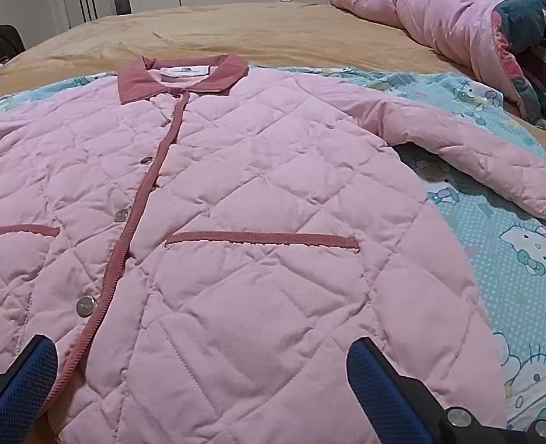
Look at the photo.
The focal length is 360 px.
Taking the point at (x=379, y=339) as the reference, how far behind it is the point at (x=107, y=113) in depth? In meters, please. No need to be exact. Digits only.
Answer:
0.28
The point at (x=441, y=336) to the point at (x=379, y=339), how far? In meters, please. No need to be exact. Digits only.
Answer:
0.04
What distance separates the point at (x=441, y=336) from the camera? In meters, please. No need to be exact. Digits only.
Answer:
0.19
